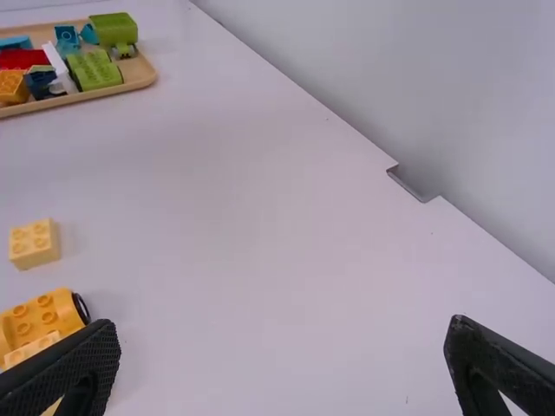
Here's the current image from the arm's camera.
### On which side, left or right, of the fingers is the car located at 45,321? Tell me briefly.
From what I can see, left.

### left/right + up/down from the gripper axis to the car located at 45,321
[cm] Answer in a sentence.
Go 17.4 centimeters left and 10.9 centimeters down.

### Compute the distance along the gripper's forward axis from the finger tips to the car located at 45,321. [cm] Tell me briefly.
11.8 centimeters from the fingertips.

